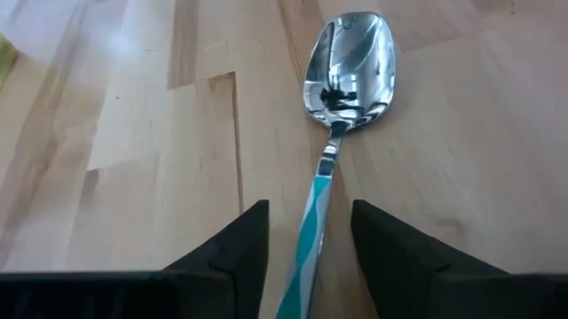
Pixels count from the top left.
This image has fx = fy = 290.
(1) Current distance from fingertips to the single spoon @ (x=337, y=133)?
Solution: 3.2 centimeters
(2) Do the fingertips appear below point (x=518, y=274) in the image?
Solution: no
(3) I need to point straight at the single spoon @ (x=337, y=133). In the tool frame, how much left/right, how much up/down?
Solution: 1.0 centimeters right, 2.7 centimeters up
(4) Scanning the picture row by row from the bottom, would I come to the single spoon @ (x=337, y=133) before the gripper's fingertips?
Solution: no
